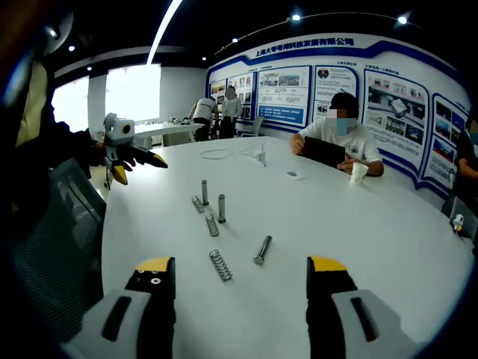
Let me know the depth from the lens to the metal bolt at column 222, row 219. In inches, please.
11.9 inches.
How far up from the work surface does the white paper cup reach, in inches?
3.1 inches.
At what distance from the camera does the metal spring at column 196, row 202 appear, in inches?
13.8 inches.
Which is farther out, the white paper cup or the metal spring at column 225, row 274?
The white paper cup.
